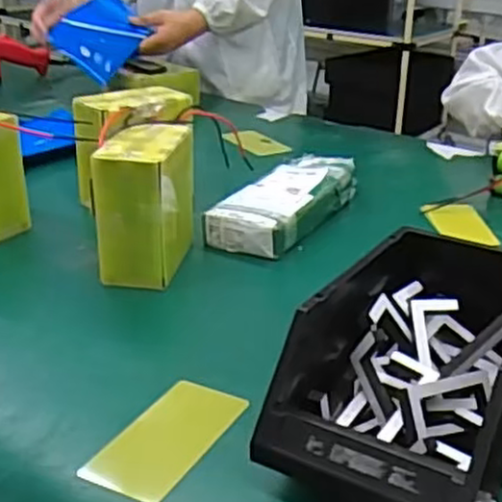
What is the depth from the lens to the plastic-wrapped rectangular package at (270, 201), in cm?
98.9
